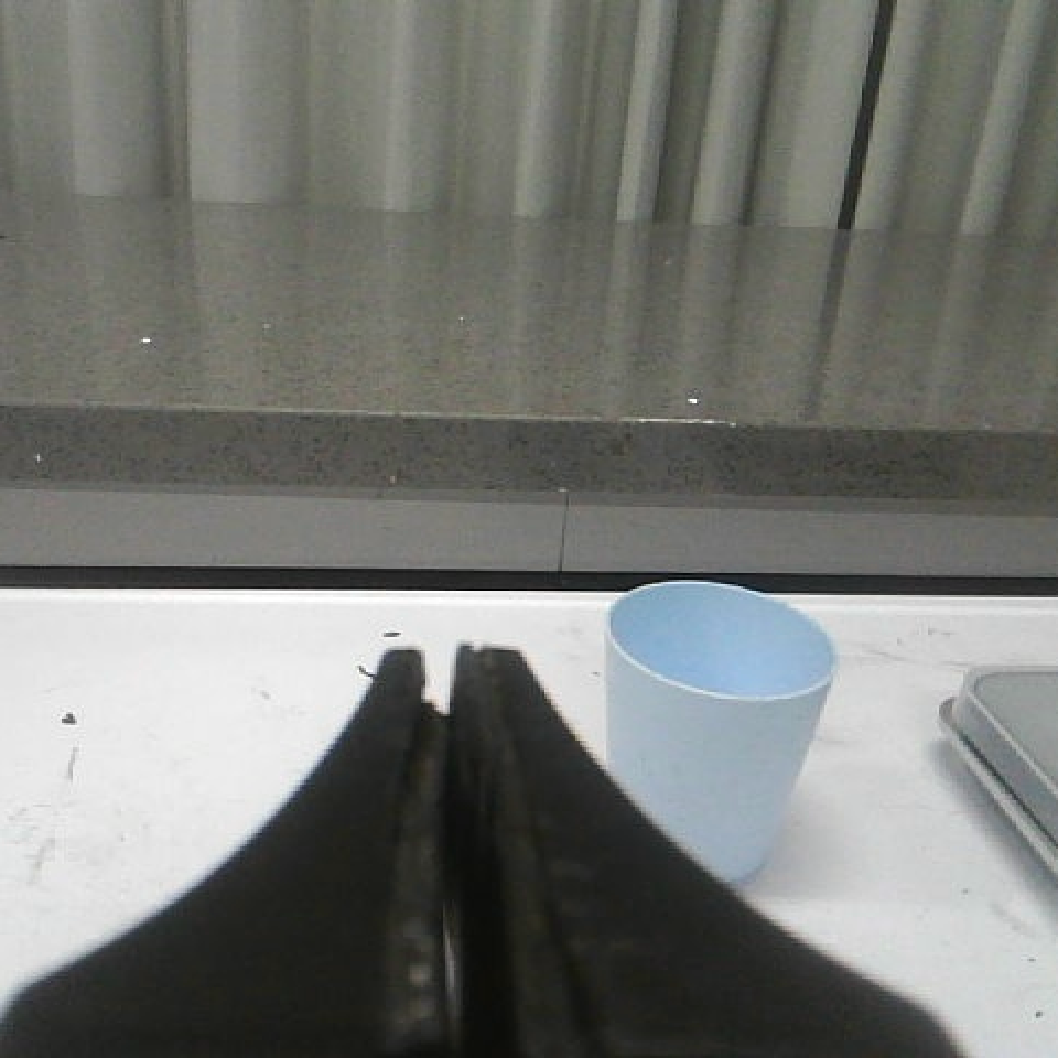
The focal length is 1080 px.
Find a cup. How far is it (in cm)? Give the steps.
Pixel: (719, 715)
Edges: (605, 687), (804, 759)
Size in the image = sqrt((804 - 605)**2 + (759 - 687)**2) = 212 px
True size ~ 6.7 cm
Depth = focal length * true size / size in the image = 1080 * 6.7 / 212 = 34.1 cm
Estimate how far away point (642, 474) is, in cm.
54.0
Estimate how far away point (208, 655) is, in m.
0.488
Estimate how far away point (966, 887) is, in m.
0.376
